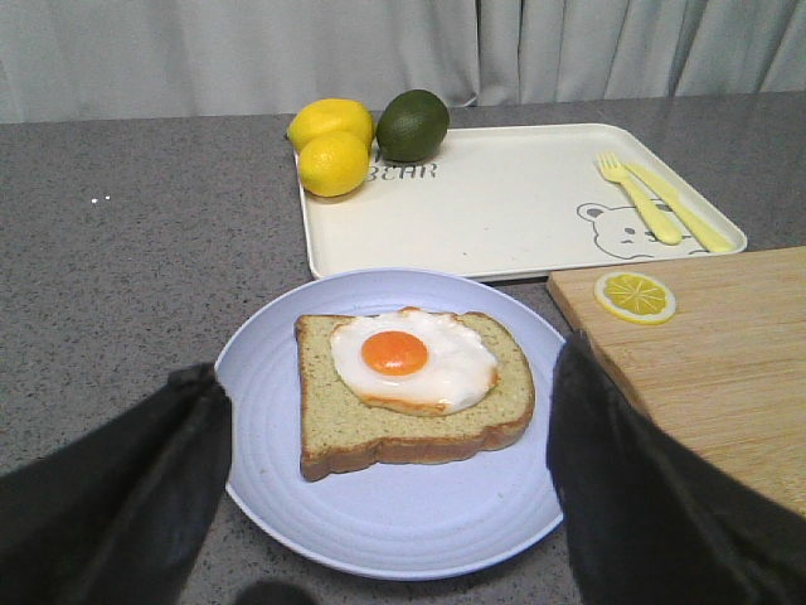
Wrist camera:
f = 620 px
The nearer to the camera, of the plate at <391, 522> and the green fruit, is the plate.
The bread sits 0.34m from the camera.
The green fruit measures 0.06m across.
